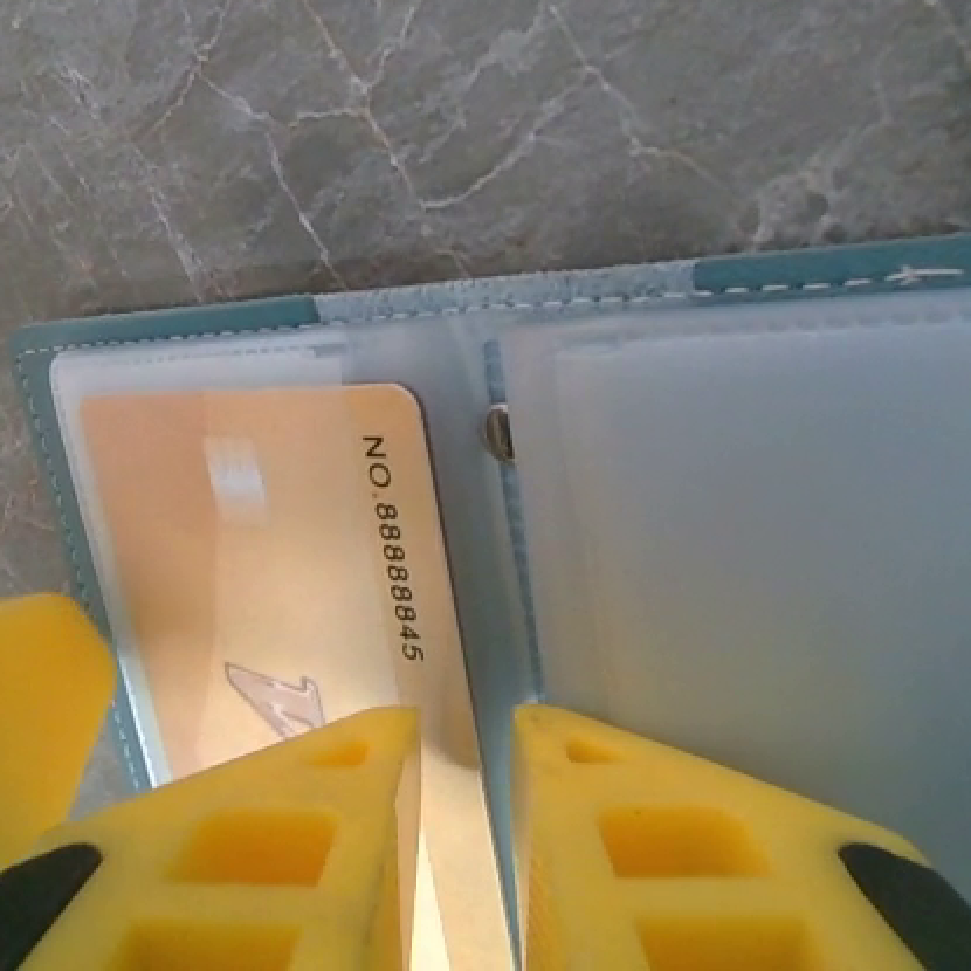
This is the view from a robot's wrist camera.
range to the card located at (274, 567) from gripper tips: 2.9 centimetres
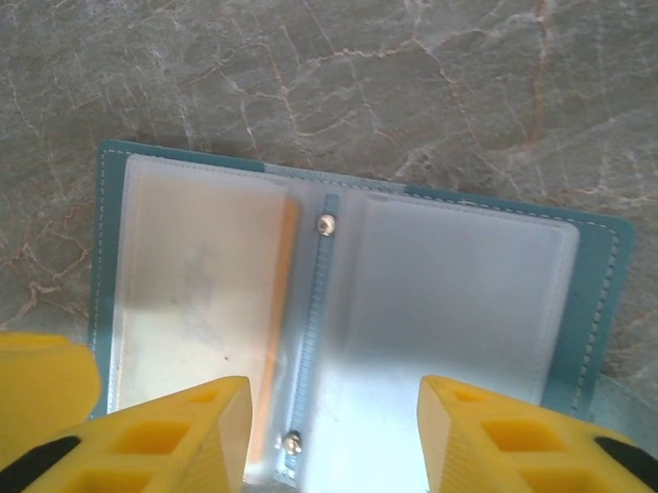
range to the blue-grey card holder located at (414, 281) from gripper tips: 3.7 centimetres
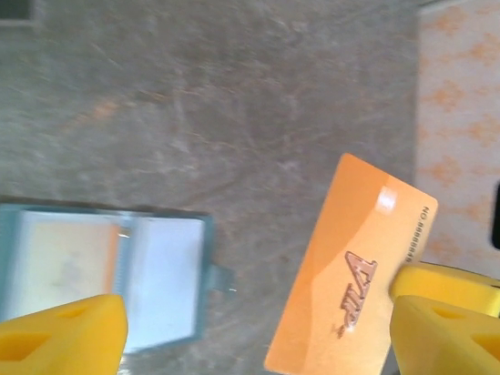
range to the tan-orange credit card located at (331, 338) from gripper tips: 5.6 centimetres
